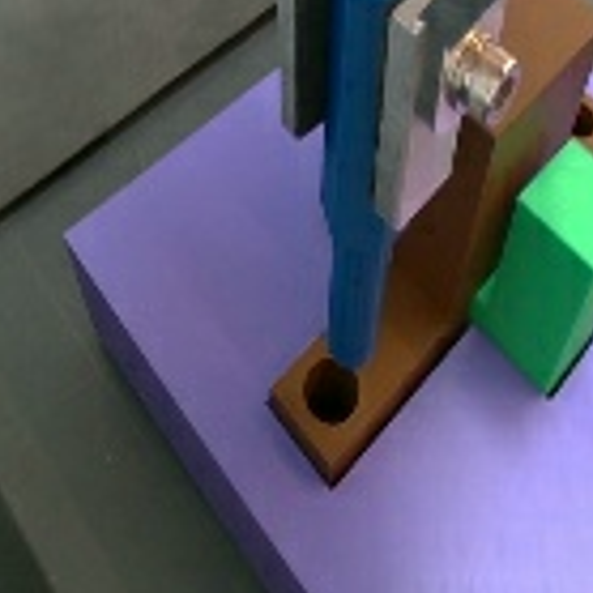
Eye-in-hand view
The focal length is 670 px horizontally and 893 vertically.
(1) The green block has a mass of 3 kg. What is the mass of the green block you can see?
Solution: 3 kg.
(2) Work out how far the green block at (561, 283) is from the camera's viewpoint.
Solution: 21 cm
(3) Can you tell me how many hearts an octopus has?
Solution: An octopus has three hearts.
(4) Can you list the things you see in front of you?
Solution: I see a blue rod between metal gripper fingers, a brown piece with a round hole, a green block, a purple platform and a dark grey surface.
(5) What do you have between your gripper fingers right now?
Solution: A blue peg-like rod.
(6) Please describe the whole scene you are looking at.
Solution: My metal gripper fingers hold a blue rod upright, with its tip near a round hole in a brown piece. The brown piece sits on a purple platform, with a bright green block to the right. Dark grey surfaces surround the platform.
